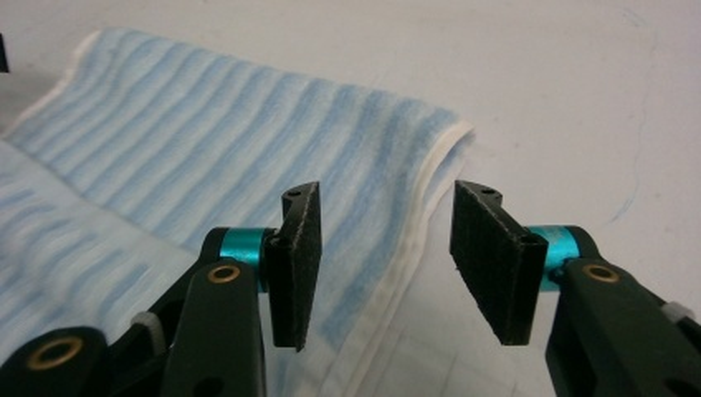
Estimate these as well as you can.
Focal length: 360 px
Which is closer: pixel (523, 156), pixel (129, 161)?
pixel (523, 156)
Which is closer: pixel (452, 62), pixel (624, 200)?
pixel (624, 200)
Which is closer: pixel (119, 106), pixel (448, 106)?
pixel (448, 106)
Taking 90 mm as the threshold, is pixel (270, 349) beyond it from the camera?
yes
